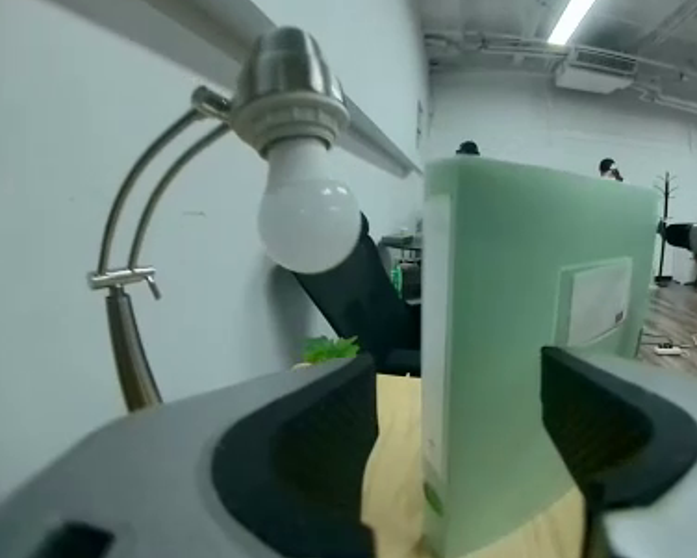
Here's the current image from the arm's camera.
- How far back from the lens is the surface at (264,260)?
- Around 102.0 centimetres.
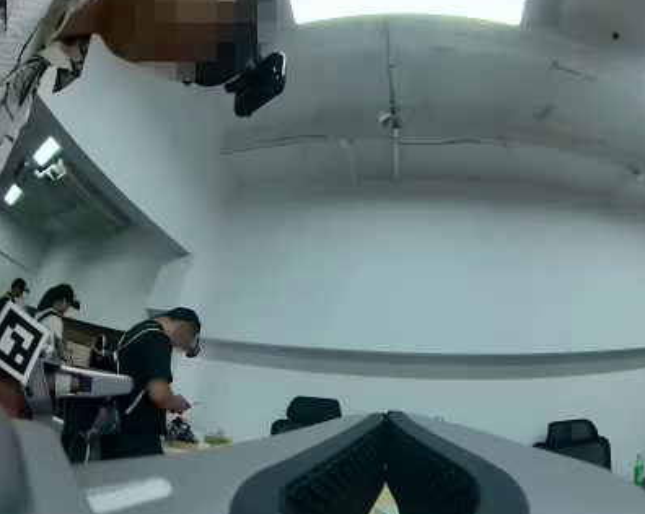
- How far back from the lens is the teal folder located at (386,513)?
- Around 54.7 centimetres.
